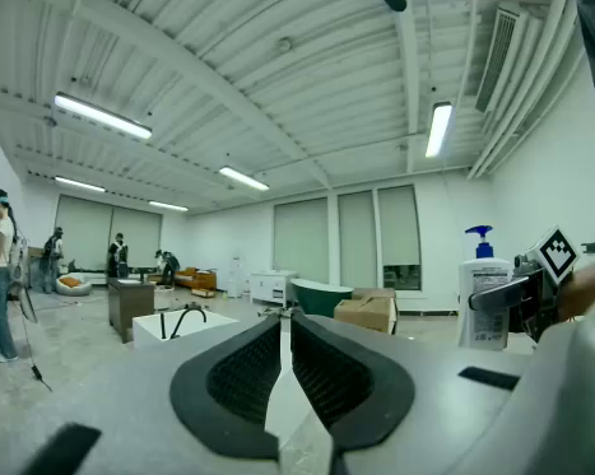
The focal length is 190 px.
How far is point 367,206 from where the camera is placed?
4065 mm

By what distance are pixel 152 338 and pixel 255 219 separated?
426.4 centimetres

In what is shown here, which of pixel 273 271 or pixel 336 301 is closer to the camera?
pixel 336 301

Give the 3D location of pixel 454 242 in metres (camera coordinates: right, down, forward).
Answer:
(2.963, 0.148, 3.166)

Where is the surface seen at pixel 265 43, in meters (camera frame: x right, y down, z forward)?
(-0.225, -1.598, 1.127)

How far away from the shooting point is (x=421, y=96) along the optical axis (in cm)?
166.4

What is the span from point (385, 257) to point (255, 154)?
3.19 meters

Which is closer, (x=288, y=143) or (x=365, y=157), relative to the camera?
(x=288, y=143)

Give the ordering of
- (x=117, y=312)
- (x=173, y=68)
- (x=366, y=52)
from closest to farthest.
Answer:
(x=173, y=68)
(x=366, y=52)
(x=117, y=312)

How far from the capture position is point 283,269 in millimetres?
4796

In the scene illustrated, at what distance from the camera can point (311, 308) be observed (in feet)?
11.88

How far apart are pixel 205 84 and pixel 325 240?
3744 millimetres

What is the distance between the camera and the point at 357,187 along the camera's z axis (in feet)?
13.59

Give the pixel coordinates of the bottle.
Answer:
(486, 276)

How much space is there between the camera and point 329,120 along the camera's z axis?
2228 millimetres

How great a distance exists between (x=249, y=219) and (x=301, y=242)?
170.4 centimetres

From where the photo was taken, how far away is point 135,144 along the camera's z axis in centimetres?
216.9

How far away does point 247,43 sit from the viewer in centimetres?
110.5
